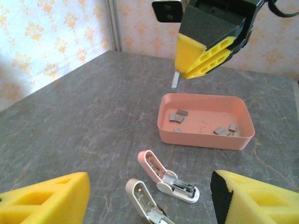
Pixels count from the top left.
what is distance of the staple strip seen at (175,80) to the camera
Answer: approximately 20.7cm
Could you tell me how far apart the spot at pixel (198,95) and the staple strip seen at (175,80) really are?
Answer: approximately 24.1cm
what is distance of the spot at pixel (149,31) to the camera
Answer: approximately 75.7cm
